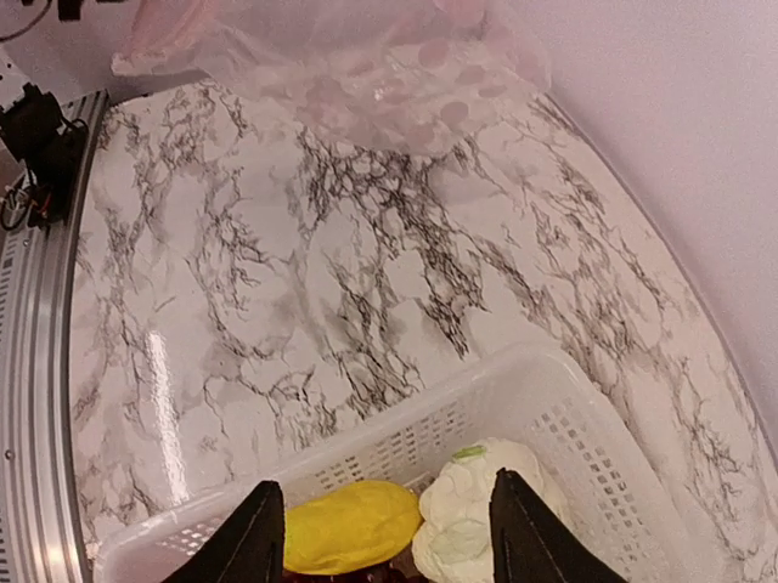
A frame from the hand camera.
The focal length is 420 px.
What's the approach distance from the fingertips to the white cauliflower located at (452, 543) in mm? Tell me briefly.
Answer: 68 millimeters along the approach axis.
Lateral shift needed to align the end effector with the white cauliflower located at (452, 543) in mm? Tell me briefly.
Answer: About 44 millimeters right, I think.
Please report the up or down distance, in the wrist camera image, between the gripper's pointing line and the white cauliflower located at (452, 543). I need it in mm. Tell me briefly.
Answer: 148 millimeters down in the tool frame.
